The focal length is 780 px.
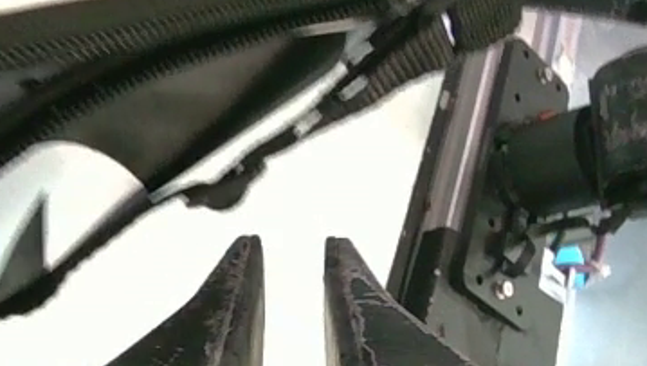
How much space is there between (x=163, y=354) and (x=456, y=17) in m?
0.117

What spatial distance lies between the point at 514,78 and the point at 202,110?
0.394 meters

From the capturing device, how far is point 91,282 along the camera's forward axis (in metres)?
0.314

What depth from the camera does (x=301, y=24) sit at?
159mm

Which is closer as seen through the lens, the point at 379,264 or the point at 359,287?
the point at 359,287

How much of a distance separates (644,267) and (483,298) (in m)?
0.216

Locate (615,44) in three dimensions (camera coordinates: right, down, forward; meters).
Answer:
(0.245, -0.117, 0.655)

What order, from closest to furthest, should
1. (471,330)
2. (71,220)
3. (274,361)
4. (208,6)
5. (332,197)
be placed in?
(208,6)
(71,220)
(274,361)
(332,197)
(471,330)

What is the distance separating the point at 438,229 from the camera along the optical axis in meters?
0.463

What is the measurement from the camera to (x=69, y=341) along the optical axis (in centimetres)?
30.4

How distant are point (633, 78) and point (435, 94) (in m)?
0.120

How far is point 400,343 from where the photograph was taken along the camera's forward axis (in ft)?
0.303

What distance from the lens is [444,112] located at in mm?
499

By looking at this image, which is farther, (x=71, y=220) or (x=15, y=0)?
(x=71, y=220)

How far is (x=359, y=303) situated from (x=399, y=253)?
340 millimetres

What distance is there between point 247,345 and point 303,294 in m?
0.290

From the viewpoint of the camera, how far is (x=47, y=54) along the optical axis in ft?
0.384

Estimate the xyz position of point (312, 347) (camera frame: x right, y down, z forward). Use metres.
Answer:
(-0.006, 0.081, 0.384)

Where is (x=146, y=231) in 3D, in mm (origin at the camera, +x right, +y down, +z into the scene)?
(-77, 21, 337)

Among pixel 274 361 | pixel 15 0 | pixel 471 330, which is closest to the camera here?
pixel 15 0

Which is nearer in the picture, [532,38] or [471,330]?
[471,330]

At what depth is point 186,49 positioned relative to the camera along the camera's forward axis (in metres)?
0.149

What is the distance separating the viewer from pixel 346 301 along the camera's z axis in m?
0.107
